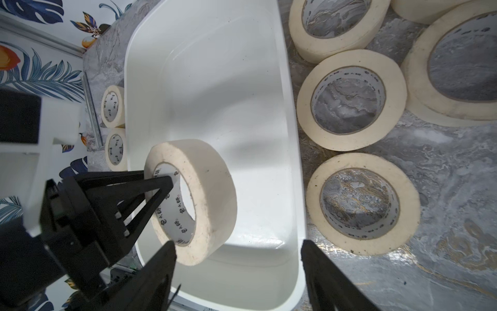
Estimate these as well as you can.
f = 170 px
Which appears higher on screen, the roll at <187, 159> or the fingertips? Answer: The roll at <187, 159> is higher in the image.
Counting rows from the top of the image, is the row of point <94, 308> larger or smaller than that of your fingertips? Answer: The row number is larger for point <94, 308>.
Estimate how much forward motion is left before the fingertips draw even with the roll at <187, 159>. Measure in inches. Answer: Close to 2.6 in.
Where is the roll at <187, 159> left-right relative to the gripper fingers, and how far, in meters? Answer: That's 0.046 m left.
